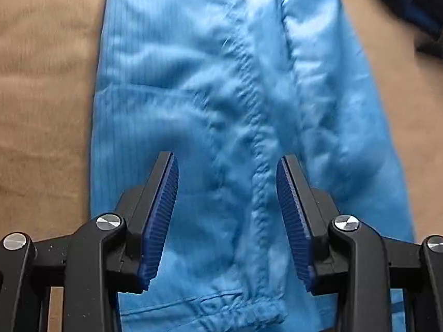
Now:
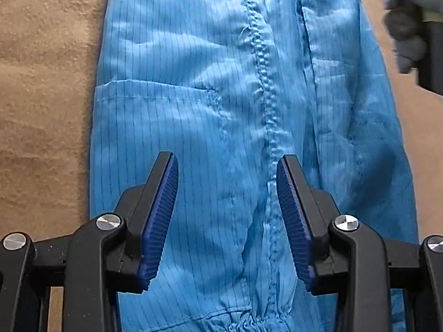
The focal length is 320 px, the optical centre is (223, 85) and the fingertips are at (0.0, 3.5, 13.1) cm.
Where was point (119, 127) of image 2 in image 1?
[115, 126]
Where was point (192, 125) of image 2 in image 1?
[180, 124]
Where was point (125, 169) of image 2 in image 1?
[121, 163]
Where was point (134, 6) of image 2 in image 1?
[126, 23]
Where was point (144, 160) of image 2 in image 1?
[138, 155]
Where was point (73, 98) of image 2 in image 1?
[75, 104]
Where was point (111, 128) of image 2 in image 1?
[108, 127]
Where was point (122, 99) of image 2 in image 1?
[117, 103]
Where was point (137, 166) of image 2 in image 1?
[132, 161]
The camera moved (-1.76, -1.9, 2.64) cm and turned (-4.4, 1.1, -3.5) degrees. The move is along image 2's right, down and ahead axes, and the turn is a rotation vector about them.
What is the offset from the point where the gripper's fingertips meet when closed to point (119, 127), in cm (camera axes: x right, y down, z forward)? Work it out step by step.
In image 1: (115, 126)
Lens distortion: small
Without the rotation = (115, 126) rotated by (4.4, -1.1, 3.5) degrees = (107, 95)
Shift in y = 95 - 127 = -32 px
Pixels from centre = 95 - 85 = 10 px
Depth = (focal length * move down - pixels from centre * move ahead) / shift = (320 * (-1.9) - 10 * 2.64) / (-32) = (-608 - 26.4) / (-32) = -634.4 / (-32) = 19.8 cm
Right of the camera ≈ -6.7 cm
Down from the camera ≈ 2.7 cm
From the fingertips = (right, down, depth) - fingertips = (-6.7, 2.7, 19.8) - (0.0, 3.5, 13.1) = (-6.7, -0.8, 6.7) cm
Between the fingers? no
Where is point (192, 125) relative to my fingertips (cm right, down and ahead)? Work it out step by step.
In image 1: (180, 124)
Lens distortion: small
Without the rotation = (180, 124) rotated by (4.4, -1.1, 3.5) degrees = (172, 96)
Shift in y = 96 - 125 = -29 px
Pixels from centre = 96 - 85 = 11 px
Depth = (focal length * move down - pixels from centre * move ahead) / shift = (320 * (-1.9) - 11 * 2.64) / (-29) = (-608 - 29.04) / (-29) = -637.04 / (-29) = 22.0 cm
Right of the camera = (x - centre x) * depth / focal length = (192 - 223) * 22.0 / 320 = -2.1 cm
Down from the camera = (y - centre y) * depth / focal length = (125 - 85) * 22.0 / 320 = 2.8 cm
From the fingertips = (right, down, depth) - fingertips = (-2.1, 2.8, 22.0) - (0.0, 3.5, 13.1) = (-2.1, -0.7, 8.9) cm
Between the fingers? no
